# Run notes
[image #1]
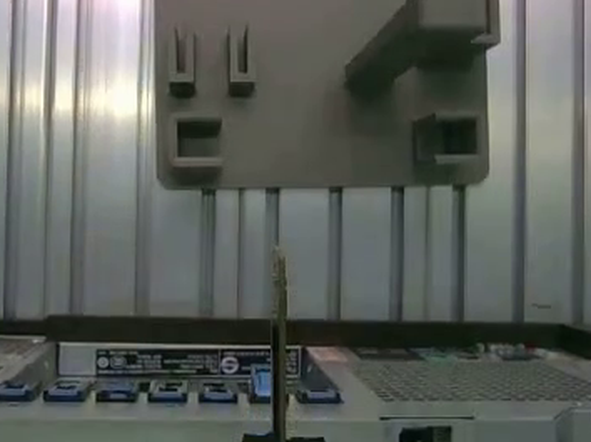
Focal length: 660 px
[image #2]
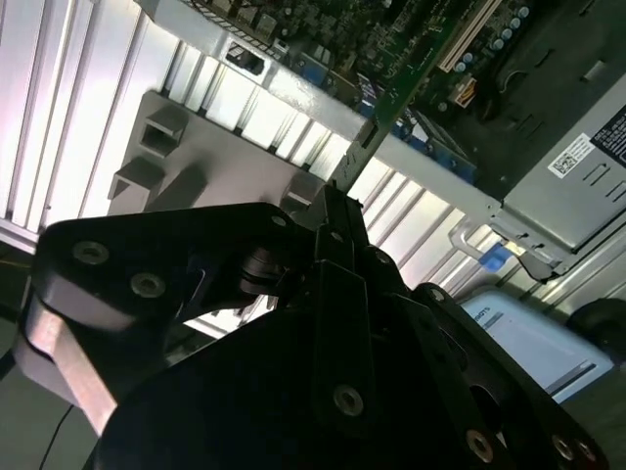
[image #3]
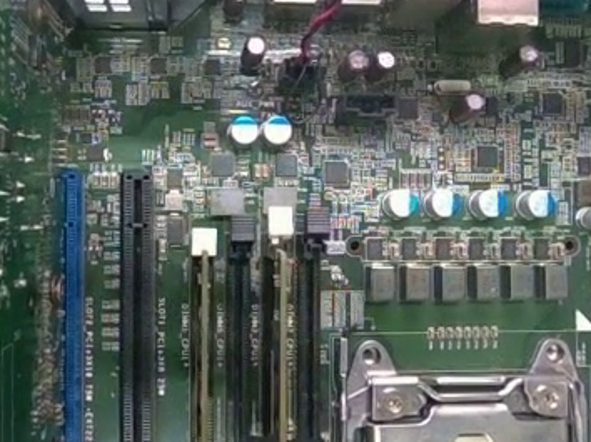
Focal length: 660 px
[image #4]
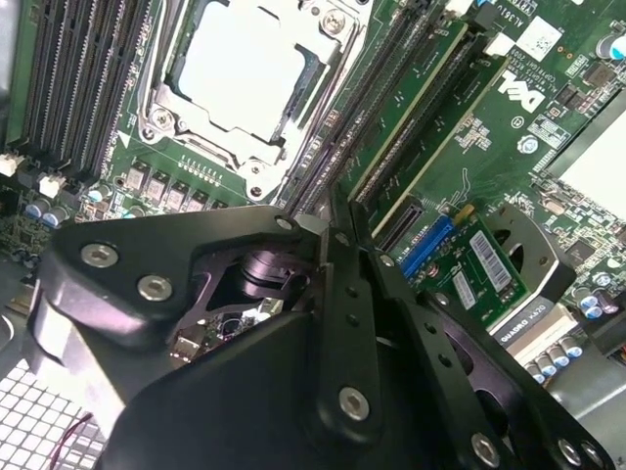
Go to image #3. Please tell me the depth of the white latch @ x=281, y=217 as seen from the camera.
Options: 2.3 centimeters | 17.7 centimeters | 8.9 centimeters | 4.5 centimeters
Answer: 17.7 centimeters
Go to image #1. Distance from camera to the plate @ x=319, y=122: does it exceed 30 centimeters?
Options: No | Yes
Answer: Yes
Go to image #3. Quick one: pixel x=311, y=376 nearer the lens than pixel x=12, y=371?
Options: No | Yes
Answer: No
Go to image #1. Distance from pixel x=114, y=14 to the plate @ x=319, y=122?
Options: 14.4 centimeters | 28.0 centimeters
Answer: 14.4 centimeters
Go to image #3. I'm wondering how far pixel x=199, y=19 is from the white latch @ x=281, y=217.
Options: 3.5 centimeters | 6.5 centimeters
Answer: 6.5 centimeters
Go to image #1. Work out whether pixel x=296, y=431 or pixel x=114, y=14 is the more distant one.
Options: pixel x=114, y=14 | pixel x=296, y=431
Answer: pixel x=114, y=14
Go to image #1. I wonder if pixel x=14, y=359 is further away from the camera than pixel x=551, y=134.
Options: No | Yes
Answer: No
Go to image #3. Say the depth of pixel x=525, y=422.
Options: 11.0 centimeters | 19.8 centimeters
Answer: 19.8 centimeters
